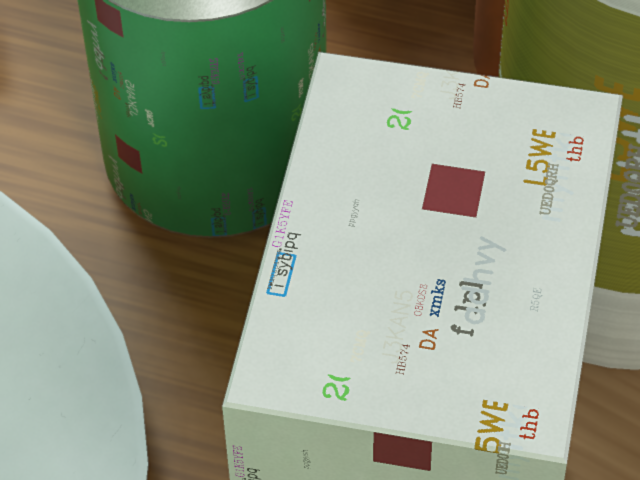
Operator: Can you tell if the box at (424,280) is closer to the camera than pixel (178,438)?
[1] Yes [2] No
Robot: [1] Yes
Operator: Give an estimate of the distance between pixel (569,204) and the box at (424,280).
[1] 1.6 centimeters [2] 3.8 centimeters [3] 2.4 centimeters
Robot: [2] 3.8 centimeters
Operator: Q: distance between pixel (130,180) and pixel (587,350)?
[1] 15.2 centimeters [2] 7.5 centimeters [3] 30.8 centimeters [4] 3.7 centimeters
Robot: [1] 15.2 centimeters
Operator: How much distance separates the camera from pixel (636,233)?
[1] 110.5 centimeters [2] 56.7 centimeters
Robot: [2] 56.7 centimeters
Operator: Give the depth of pixel (565,27) relative to the camera.
[1] 51.8 centimeters [2] 24.8 centimeters [3] 108.5 centimeters
Robot: [1] 51.8 centimeters
